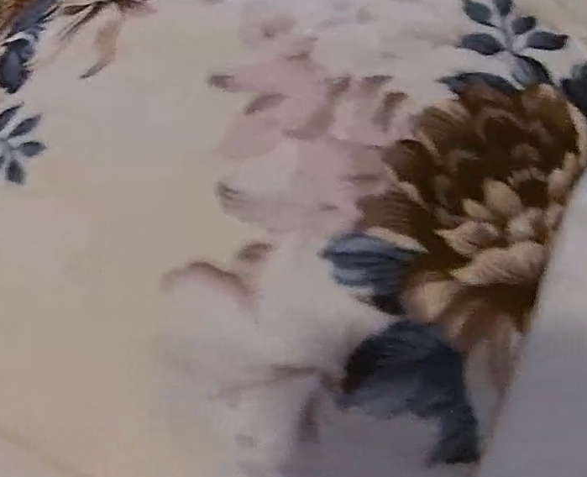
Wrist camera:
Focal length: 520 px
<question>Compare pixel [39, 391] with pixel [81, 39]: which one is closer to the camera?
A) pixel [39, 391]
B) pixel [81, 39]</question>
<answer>A)</answer>
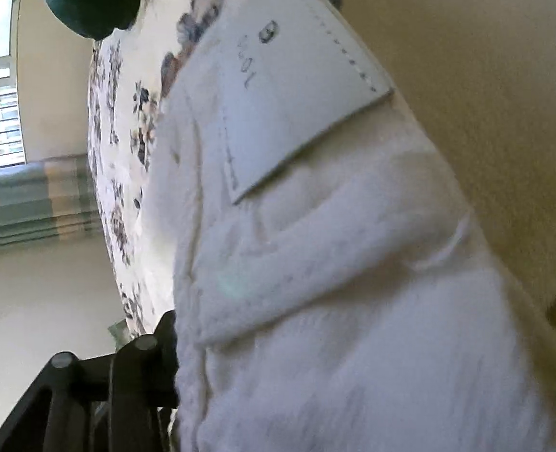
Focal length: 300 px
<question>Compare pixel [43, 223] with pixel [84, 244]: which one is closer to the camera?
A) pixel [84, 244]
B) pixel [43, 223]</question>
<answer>B)</answer>
